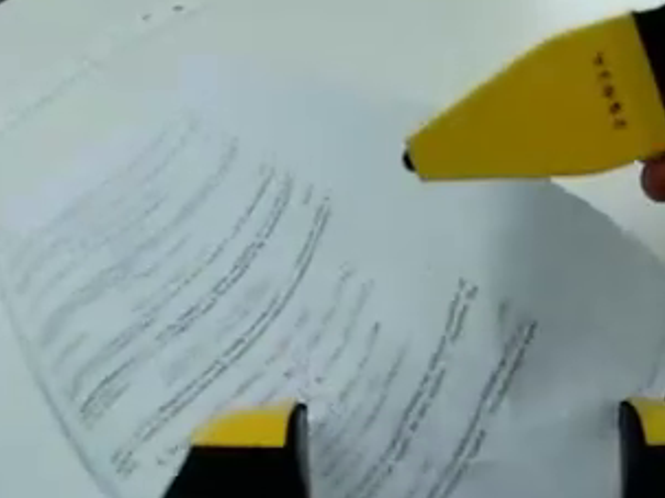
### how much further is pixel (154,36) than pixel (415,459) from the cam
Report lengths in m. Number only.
0.232

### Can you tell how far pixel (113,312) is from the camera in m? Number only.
0.178

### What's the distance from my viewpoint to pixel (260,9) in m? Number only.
0.366

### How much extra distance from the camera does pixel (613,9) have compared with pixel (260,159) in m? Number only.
0.106

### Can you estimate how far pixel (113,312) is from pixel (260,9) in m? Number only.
0.299

